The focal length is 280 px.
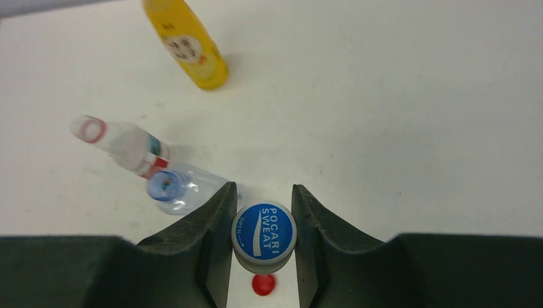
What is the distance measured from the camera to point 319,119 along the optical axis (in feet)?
1.422

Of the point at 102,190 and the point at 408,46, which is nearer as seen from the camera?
the point at 408,46

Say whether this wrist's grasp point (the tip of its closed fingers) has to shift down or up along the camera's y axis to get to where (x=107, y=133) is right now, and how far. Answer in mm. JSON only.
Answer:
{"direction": "up", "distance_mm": 42}

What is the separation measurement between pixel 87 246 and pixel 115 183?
20.60 inches

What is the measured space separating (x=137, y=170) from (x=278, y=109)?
232mm

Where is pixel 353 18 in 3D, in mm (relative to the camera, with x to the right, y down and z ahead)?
(140, -226, 463)

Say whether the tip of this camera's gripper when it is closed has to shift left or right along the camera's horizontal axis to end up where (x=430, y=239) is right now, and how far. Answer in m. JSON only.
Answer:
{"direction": "right", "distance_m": 0.023}

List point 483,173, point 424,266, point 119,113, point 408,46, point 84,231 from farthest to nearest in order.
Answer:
point 119,113 → point 84,231 → point 408,46 → point 483,173 → point 424,266

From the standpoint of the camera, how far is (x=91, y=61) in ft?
1.899

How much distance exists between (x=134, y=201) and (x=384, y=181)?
1.320ft

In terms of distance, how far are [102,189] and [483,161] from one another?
1.973ft

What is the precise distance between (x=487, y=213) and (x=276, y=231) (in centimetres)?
36.2

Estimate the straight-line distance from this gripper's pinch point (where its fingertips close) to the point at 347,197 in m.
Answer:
0.274

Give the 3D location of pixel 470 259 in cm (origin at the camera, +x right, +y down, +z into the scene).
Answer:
(2.4, 1.2, 3.2)

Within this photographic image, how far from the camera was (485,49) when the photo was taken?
0.402m

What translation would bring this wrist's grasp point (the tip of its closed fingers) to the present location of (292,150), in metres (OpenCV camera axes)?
(0.039, -0.023, 0.282)

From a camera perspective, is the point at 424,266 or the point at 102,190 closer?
the point at 424,266

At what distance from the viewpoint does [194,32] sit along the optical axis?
0.373 metres

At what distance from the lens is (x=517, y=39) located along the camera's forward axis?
395 mm

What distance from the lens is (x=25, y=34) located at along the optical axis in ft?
2.125

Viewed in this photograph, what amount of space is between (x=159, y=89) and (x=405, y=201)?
17.95 inches

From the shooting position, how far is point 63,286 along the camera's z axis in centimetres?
3.0

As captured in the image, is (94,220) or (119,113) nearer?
(94,220)

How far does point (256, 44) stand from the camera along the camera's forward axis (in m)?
0.495

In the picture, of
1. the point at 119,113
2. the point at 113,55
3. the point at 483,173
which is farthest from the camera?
the point at 113,55

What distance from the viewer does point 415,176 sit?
0.381m

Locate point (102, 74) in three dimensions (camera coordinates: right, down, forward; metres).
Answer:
(-0.341, -0.162, 0.562)
